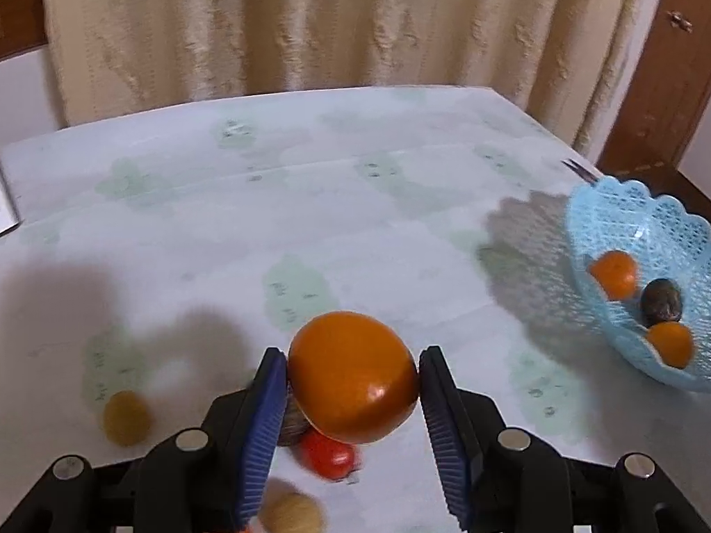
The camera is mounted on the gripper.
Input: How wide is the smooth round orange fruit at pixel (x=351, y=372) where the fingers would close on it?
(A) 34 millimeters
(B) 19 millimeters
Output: (A) 34 millimeters
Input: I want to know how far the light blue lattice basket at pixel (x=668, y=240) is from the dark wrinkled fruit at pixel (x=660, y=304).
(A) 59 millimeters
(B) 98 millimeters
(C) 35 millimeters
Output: (B) 98 millimeters
